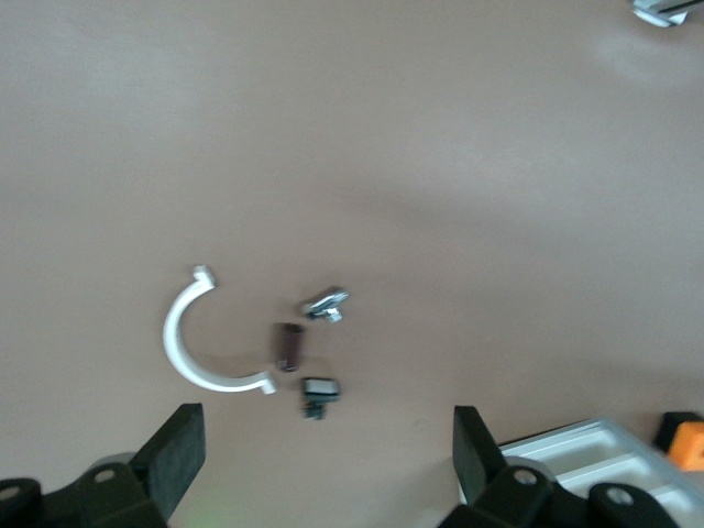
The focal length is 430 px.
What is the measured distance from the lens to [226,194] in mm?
518

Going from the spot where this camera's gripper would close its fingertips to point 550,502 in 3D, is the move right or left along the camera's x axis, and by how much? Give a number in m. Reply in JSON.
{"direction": "right", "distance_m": 0.056}

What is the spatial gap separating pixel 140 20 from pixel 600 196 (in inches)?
24.87

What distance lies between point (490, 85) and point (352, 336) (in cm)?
38.1

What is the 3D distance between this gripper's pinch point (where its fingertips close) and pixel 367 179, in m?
0.42

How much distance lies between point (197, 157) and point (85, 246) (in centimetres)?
17.2

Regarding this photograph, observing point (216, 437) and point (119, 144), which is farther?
point (216, 437)

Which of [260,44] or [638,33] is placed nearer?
[260,44]

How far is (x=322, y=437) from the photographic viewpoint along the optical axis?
654 mm

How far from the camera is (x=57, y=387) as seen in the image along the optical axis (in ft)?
1.80

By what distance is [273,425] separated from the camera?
62.9cm

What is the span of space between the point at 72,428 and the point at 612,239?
0.82 m

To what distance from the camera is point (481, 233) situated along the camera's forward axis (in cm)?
60.2

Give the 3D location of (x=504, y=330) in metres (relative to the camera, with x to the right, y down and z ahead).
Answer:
(0.231, 0.096, 0.660)

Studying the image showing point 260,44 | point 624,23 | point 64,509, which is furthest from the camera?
point 624,23

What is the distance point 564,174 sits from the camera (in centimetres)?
59.9

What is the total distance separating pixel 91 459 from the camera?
0.59 m

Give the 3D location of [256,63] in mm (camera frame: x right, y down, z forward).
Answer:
(-112, -233, 481)

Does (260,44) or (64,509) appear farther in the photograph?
(260,44)

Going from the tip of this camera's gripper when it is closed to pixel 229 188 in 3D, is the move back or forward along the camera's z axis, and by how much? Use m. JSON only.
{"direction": "forward", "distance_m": 0.353}

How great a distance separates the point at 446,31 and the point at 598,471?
27.08 inches

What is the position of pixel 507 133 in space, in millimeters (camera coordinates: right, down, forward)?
(202, -180, 564)

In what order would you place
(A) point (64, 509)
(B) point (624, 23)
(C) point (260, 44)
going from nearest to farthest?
(A) point (64, 509) < (C) point (260, 44) < (B) point (624, 23)

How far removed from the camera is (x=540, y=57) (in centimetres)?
54.3

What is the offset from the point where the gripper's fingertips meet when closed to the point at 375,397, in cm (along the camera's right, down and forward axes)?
(4.1, 13.5, 48.6)

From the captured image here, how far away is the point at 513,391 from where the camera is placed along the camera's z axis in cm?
70.1

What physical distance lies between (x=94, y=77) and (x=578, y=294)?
2.332ft
